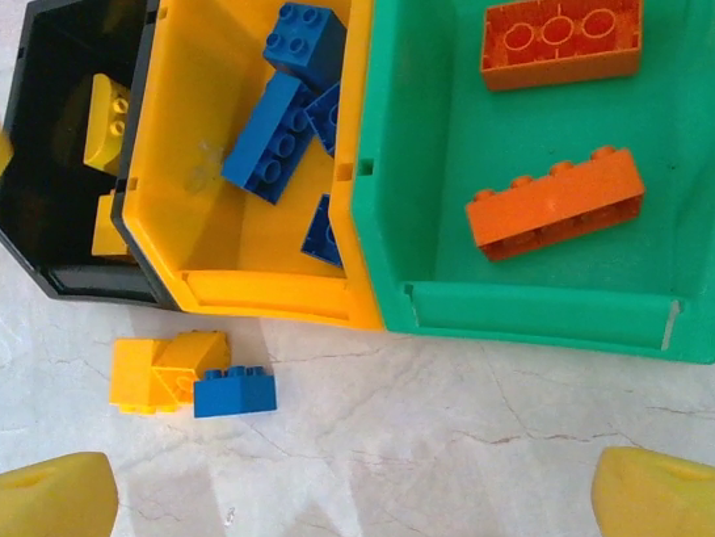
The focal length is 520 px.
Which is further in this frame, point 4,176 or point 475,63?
point 4,176

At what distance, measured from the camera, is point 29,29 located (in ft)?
1.018

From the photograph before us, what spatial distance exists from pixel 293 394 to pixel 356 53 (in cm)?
17.3

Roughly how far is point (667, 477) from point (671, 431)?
5.89 inches

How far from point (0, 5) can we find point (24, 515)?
23.29 inches

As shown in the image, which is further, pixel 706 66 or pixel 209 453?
pixel 209 453

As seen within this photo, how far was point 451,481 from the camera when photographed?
0.233 m

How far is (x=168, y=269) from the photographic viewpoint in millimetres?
257

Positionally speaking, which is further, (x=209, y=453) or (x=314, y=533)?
(x=209, y=453)

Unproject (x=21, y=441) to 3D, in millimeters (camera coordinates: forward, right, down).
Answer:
(368, -249, 128)

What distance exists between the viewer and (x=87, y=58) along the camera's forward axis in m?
0.343

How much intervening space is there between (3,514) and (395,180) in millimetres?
161

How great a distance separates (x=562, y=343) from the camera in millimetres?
193

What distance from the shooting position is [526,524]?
217 mm

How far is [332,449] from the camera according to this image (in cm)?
26.1

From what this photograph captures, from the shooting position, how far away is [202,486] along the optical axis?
0.292 metres

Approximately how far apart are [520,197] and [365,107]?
0.233 ft

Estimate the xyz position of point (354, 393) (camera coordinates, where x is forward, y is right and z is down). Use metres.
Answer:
(0.262, -0.001, 0.064)

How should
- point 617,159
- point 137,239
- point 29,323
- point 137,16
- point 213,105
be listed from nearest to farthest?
point 617,159
point 137,239
point 213,105
point 137,16
point 29,323

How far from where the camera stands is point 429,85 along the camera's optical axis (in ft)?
0.756

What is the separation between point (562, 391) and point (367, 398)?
0.091 meters

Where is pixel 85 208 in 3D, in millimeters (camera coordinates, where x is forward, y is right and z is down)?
(345, -185, -41)

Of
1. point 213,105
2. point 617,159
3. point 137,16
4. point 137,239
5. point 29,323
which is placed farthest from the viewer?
point 29,323
